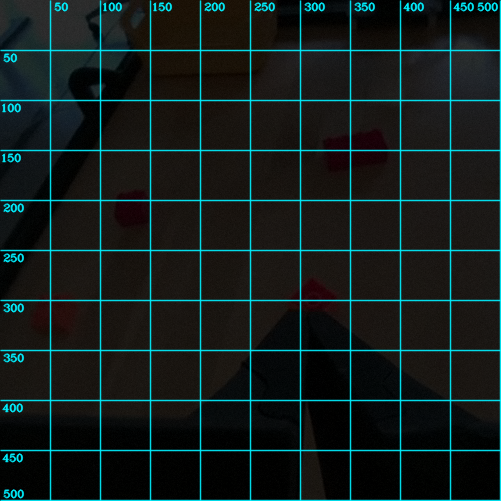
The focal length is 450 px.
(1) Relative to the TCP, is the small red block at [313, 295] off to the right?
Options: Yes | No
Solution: Yes
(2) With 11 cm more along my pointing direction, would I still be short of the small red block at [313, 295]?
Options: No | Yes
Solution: Yes
